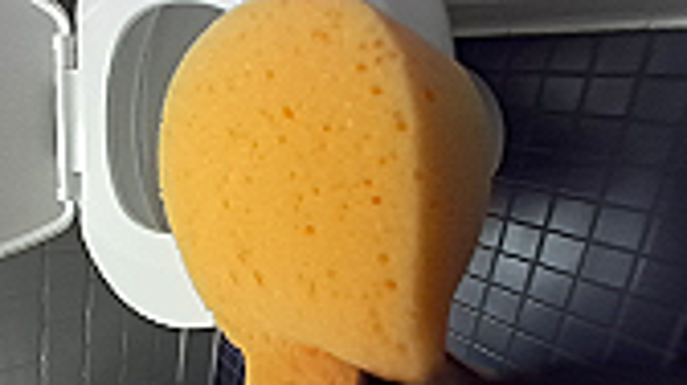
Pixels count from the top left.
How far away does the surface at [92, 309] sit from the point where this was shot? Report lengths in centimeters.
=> Its depth is about 81.4 cm.
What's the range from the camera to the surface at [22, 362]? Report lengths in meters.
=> About 0.733 m from the camera.
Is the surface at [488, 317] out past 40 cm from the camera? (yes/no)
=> Yes
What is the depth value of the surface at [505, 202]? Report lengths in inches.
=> The depth is 20.8 in.
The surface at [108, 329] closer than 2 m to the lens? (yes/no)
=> Yes
